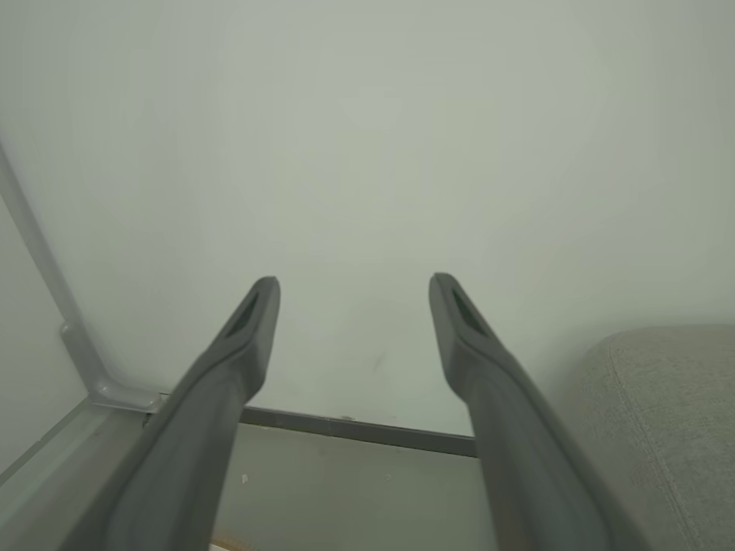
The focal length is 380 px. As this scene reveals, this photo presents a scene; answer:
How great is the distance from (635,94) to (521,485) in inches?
16.62

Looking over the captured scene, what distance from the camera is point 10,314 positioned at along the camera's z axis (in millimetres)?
572

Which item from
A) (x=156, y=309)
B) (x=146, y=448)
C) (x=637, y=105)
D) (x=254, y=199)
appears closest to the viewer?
(x=146, y=448)

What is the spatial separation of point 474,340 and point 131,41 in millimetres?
553

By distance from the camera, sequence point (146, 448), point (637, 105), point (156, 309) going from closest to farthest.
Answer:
point (146, 448) → point (637, 105) → point (156, 309)

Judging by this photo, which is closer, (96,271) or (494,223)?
(494,223)

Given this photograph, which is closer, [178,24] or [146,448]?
[146,448]

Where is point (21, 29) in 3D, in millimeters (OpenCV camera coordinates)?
(-464, -333, 445)

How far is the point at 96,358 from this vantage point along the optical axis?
719 millimetres

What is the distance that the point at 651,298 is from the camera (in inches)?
17.77

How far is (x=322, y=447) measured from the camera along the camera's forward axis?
0.698 meters

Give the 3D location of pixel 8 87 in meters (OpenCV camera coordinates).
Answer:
(-0.528, -0.279, 0.491)

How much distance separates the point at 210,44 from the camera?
1.351 feet

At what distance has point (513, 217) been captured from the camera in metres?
0.440

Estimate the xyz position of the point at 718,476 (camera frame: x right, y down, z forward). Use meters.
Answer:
(0.230, 0.132, 0.254)

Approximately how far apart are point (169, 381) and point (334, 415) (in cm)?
34.9

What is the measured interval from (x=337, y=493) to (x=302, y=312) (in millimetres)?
307

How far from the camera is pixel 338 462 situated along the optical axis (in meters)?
0.668

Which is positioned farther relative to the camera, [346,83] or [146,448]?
[346,83]

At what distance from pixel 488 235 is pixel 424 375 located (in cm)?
24.9

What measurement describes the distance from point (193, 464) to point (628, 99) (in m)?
0.449

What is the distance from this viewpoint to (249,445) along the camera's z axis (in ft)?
2.300

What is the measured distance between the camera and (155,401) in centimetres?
71.3
